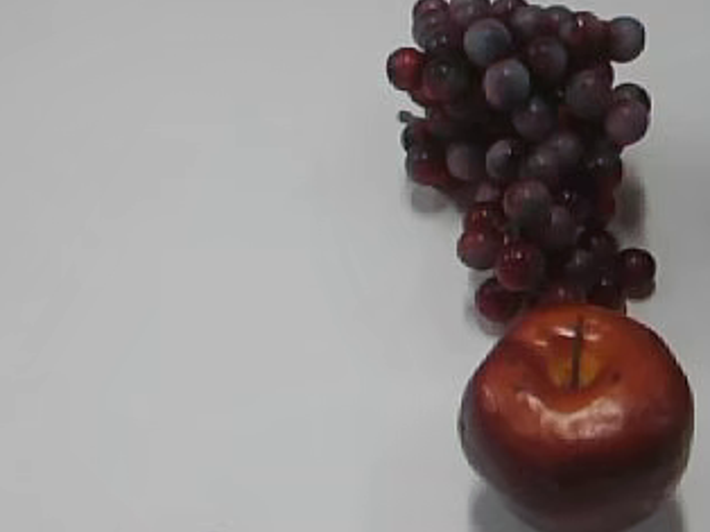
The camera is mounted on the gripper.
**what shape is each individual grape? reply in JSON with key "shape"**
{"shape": "round"}

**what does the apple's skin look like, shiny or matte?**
It's shiny, with pale light reflections on the skin.

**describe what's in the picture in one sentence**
A bunch of dark purple-red grapes and a red apple sit on a plain light grey surface, towards the right of the view.

**If you measured from the camera, would the spot at pixel [412, 501] or the red apple at [577, 419] be closer?**
red apple at [577, 419]

